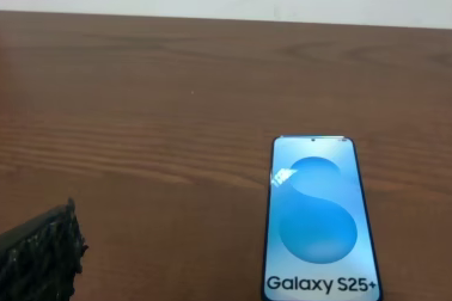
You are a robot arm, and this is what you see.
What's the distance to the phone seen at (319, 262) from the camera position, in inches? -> Roughly 10.0in
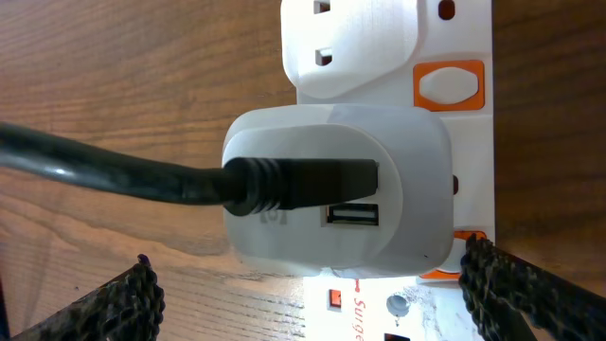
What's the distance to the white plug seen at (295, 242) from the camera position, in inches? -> Roughly 3.3in
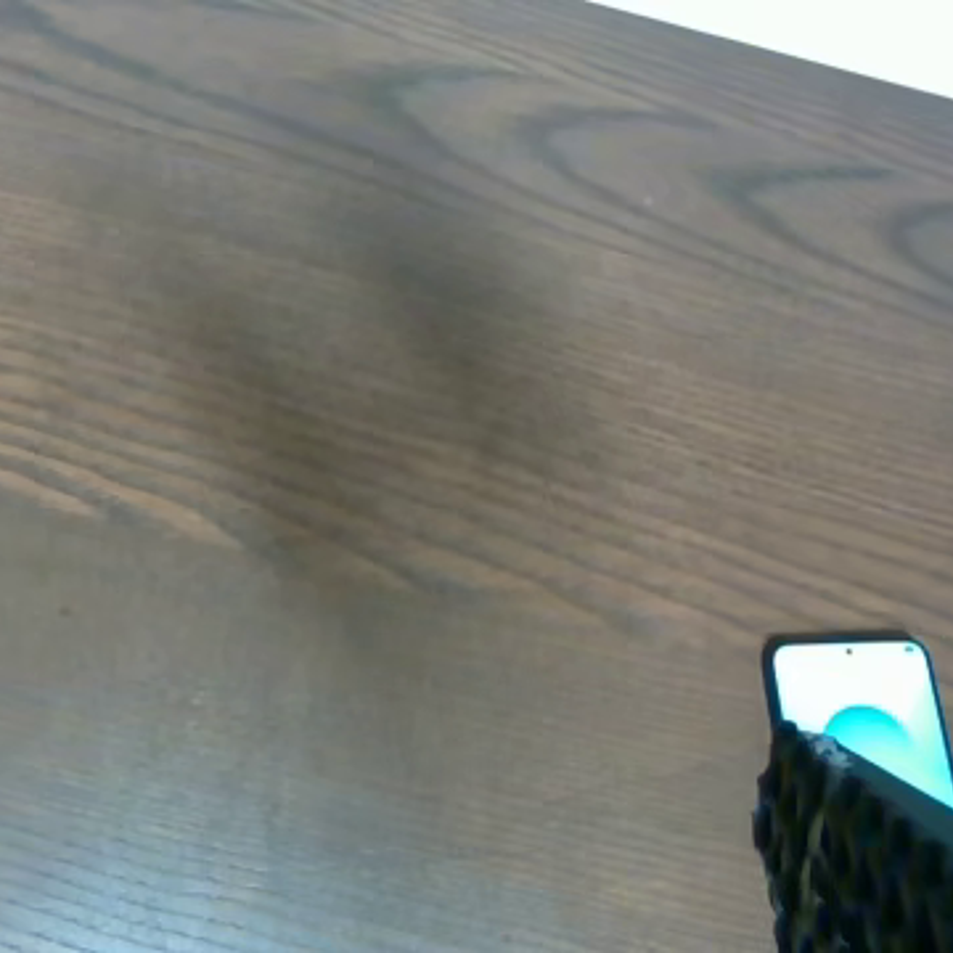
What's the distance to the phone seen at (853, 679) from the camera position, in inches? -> Roughly 14.6in
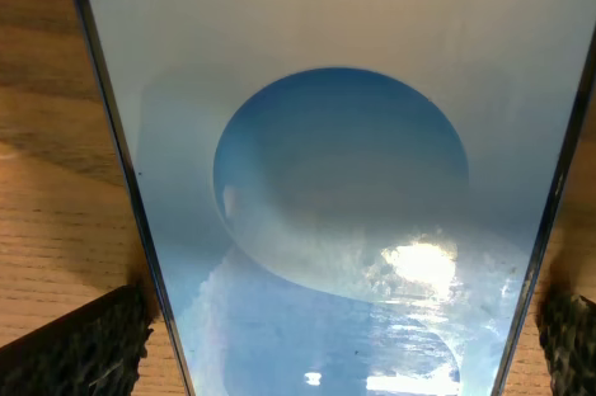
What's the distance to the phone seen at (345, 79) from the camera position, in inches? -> Roughly 2.7in
